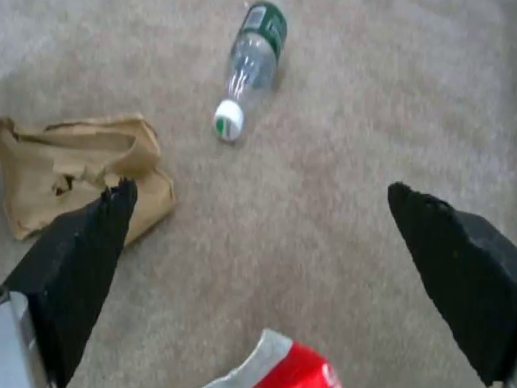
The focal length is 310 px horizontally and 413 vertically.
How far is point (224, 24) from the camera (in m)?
0.497
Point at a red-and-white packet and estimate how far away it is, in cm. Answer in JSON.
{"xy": [281, 366], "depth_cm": 19.5}
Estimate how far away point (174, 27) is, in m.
0.491
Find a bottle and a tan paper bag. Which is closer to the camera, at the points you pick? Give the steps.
Bottle: pixel (260, 40), depth ≈ 37.1 cm
Tan paper bag: pixel (57, 168), depth ≈ 27.2 cm
Compare the depths: 27.2 < 37.1
Closer: tan paper bag
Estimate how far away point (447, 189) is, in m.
0.334
